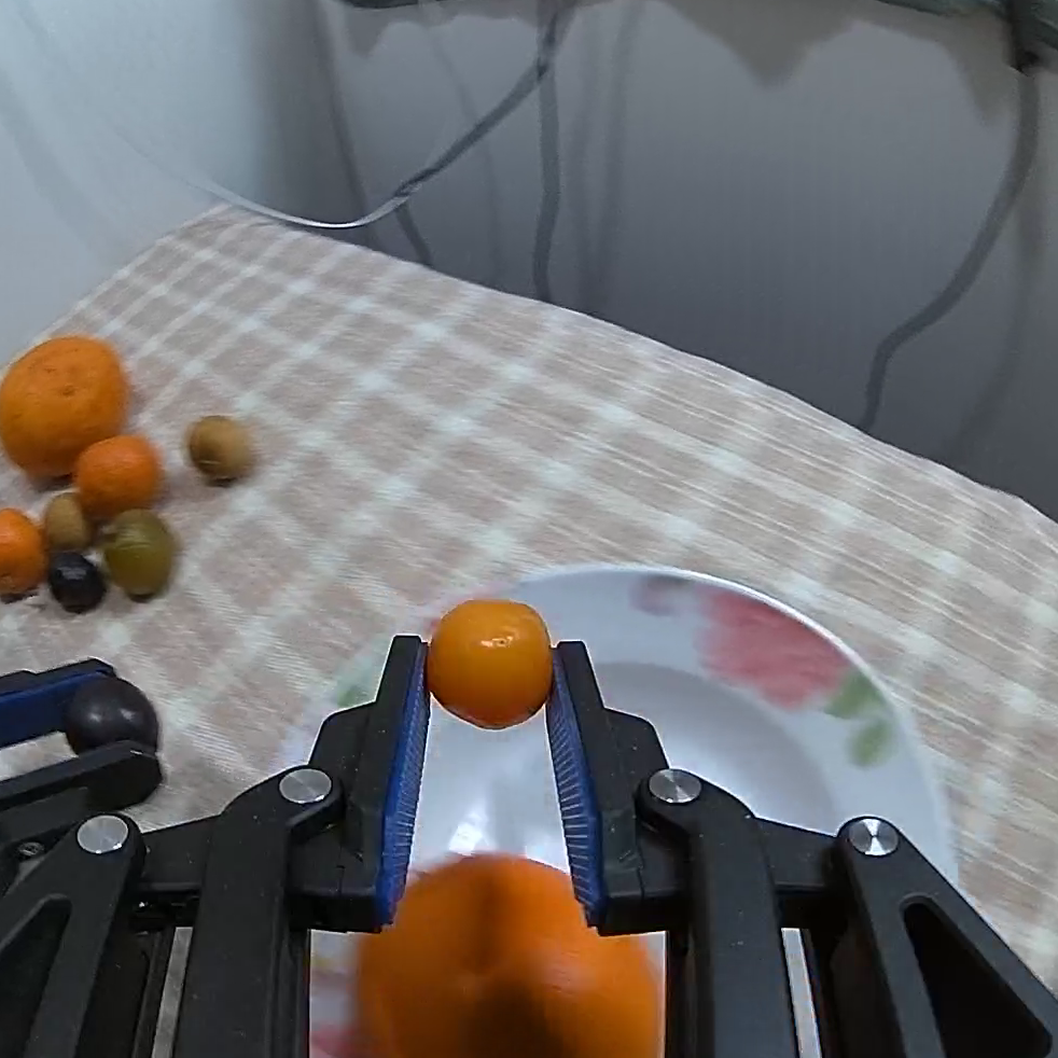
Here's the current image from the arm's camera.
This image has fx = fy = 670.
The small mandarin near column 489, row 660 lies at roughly 11.0 centimeters from the camera.
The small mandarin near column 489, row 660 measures 2.2 centimeters across.
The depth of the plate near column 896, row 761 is 14.0 centimeters.
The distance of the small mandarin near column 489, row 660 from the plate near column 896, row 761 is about 12.1 centimeters.
